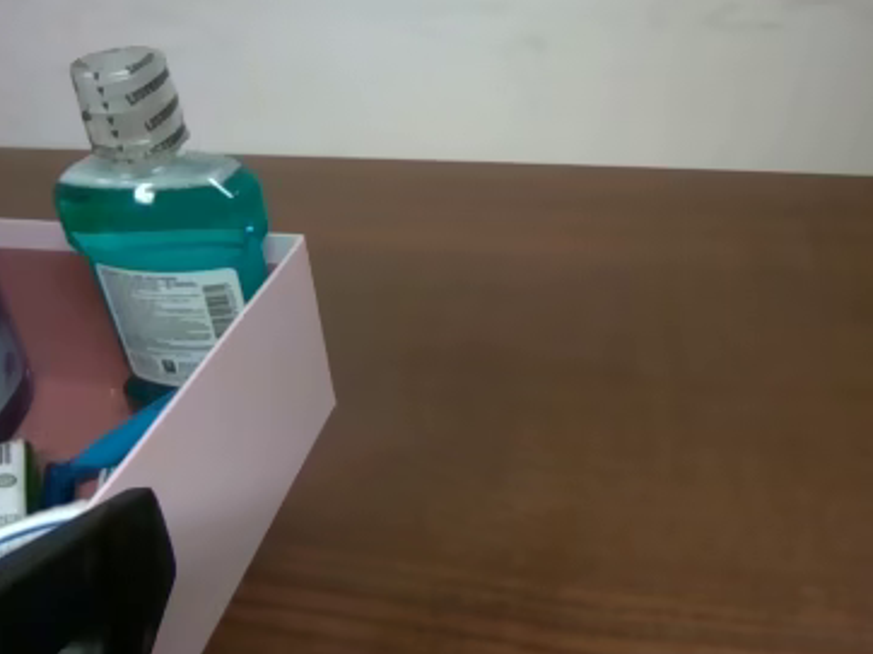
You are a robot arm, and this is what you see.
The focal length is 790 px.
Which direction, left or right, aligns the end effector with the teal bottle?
Left
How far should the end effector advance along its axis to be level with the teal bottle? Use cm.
18.8 cm
